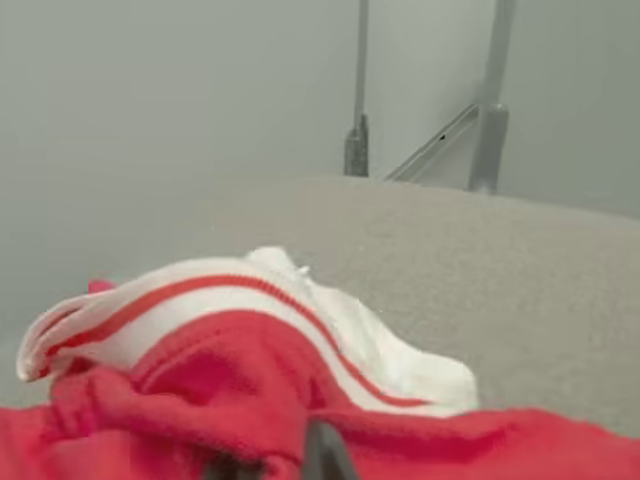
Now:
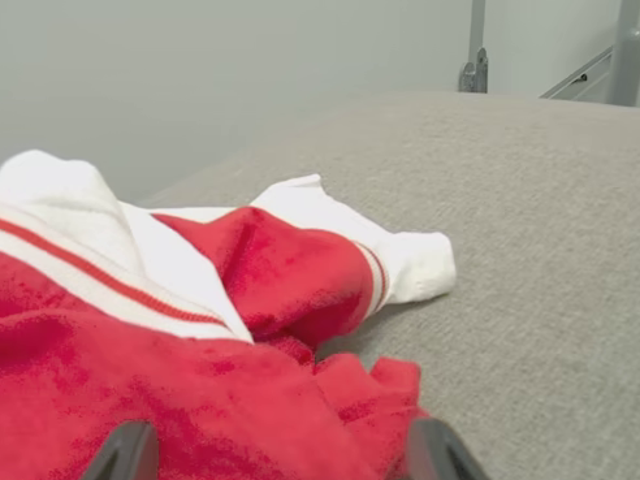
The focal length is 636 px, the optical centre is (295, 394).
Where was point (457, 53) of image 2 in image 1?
[341, 120]
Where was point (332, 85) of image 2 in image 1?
[234, 151]
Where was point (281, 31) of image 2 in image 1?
[187, 101]
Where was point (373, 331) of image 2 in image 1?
out of view
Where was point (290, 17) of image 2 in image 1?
[195, 87]
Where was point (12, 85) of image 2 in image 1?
out of view
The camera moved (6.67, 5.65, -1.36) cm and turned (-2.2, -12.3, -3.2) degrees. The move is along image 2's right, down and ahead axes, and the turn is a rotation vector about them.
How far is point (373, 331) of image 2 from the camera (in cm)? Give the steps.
Match in image 1: out of view, so can't triangulate
Depth ≈ 24.3 cm
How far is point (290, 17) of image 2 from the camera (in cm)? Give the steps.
Match in image 1: (195, 87)
Lens distortion: small
Without the rotation = (195, 87) rotated by (2.2, 12.3, 3.2) degrees = (350, 57)
Parallax in x = 350 - 290 = 60 px
Pixels from centre = 350 - 295 = 55 px
Depth = (focal length × move right - pixels from centre × move ahead) / parallax = (636 × 6.67 - 55 × (-1.36)) / 60 = (4242.12 - (-74.8)) / 60 = 4316.92 / 60 = 71.9 cm
